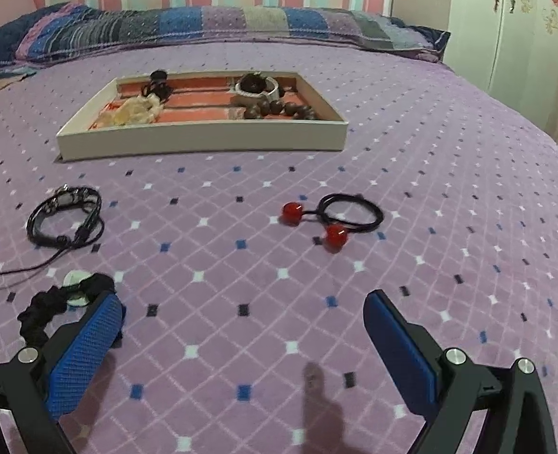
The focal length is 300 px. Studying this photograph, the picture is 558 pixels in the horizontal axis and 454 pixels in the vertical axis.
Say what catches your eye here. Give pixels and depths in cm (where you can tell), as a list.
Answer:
- white bangle (259, 88)
- black clip (156, 84): 39.0 cm
- black corded bracelet (65, 218)
- cream-walled jewelry tray (202, 136): 28.6 cm
- pale fabric flower (132, 113): 31.7 cm
- patchwork pillow (192, 26): 87.0 cm

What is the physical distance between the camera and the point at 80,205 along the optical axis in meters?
0.211

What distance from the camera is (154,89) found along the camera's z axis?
0.391 meters

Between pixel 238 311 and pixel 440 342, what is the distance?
0.128m

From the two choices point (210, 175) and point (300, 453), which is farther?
point (210, 175)

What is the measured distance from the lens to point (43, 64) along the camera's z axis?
0.767 metres

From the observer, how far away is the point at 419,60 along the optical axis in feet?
3.611

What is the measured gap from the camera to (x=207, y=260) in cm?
18.9

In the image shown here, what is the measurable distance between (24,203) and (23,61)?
1.173 meters

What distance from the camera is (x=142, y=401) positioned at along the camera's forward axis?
115 millimetres

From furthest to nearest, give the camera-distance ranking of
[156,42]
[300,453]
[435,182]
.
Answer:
[156,42] > [435,182] > [300,453]

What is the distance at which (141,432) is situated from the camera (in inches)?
4.05

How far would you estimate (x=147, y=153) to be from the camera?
0.936ft

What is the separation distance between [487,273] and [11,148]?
0.583 meters

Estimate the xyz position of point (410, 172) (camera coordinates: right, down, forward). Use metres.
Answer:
(0.152, -0.060, 0.310)

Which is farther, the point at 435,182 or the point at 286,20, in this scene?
the point at 286,20

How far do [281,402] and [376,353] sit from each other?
2.33 inches

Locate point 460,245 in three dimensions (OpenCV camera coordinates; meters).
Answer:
(0.159, 0.018, 0.222)
